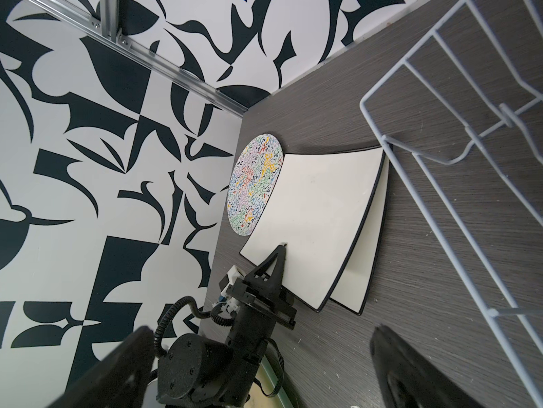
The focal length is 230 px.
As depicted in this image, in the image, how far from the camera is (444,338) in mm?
237

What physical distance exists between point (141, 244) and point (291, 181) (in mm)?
482

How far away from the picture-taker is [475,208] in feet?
0.796

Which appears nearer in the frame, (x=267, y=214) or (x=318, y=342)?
(x=318, y=342)

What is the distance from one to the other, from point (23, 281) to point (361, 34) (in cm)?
87.5

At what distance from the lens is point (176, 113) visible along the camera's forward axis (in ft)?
2.287

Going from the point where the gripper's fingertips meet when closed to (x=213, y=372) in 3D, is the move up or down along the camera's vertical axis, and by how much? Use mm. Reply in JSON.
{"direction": "down", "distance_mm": 120}

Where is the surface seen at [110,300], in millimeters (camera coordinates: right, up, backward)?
(-434, -244, -598)

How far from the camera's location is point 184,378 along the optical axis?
0.229 metres

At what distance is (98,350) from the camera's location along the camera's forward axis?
1.906 ft

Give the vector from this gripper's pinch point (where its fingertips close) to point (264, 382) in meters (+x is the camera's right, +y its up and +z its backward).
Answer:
(-0.007, -0.225, -0.280)

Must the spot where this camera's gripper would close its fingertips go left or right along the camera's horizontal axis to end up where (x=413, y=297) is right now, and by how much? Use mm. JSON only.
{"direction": "right", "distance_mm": 167}

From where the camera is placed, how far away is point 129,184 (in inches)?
24.52

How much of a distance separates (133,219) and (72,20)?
47.1 cm

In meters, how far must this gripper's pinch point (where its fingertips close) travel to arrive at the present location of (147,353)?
0.042

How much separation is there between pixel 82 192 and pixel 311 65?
2.090ft

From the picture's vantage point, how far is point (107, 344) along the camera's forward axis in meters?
0.594

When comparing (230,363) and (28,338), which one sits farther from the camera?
(28,338)

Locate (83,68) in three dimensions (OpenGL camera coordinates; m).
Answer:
(-0.472, 0.318, -0.560)

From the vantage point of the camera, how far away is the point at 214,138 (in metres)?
0.772

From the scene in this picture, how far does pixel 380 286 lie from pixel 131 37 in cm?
77.1

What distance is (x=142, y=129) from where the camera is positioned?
2.105 ft

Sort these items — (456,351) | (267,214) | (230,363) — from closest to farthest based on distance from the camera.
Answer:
(456,351) < (230,363) < (267,214)

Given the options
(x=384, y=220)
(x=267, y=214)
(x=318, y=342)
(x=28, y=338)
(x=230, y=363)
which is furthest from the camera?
(x=28, y=338)

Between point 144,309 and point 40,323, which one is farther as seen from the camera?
point 144,309

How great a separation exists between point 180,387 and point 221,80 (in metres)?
0.697

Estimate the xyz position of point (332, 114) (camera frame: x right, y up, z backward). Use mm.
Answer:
(113, 159, -438)
